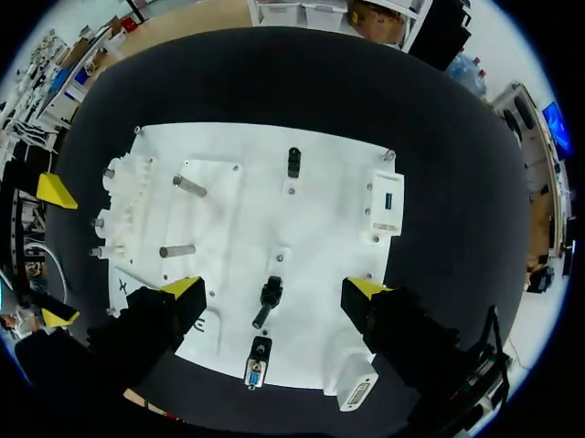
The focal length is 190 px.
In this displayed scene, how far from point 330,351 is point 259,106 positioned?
244mm

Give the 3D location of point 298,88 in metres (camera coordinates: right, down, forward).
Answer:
(0.017, -0.132, 0.173)

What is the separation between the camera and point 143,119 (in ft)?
0.602

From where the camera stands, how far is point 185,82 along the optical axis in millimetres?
186

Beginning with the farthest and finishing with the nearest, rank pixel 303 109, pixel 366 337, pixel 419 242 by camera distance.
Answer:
pixel 303 109 → pixel 419 242 → pixel 366 337

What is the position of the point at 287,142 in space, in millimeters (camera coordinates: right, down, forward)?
(4, -62, 162)

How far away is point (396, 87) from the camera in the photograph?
0.168 meters

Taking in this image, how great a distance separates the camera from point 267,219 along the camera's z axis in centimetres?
15.5

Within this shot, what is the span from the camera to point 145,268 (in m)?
0.157

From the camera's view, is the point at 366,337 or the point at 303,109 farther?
the point at 303,109

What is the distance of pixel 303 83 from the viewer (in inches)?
6.85

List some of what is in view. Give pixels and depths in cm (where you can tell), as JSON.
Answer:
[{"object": "small black plug", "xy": [269, 296]}, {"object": "white socket block", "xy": [385, 200], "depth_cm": 13.0}, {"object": "board", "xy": [321, 211], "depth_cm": 15.2}]

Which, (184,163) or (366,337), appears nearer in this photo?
(366,337)

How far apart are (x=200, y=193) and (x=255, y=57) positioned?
0.623 ft

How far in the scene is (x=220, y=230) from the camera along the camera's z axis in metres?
0.153

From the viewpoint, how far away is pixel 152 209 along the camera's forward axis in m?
0.163

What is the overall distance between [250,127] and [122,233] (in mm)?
177

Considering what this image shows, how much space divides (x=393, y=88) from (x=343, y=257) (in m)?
0.206
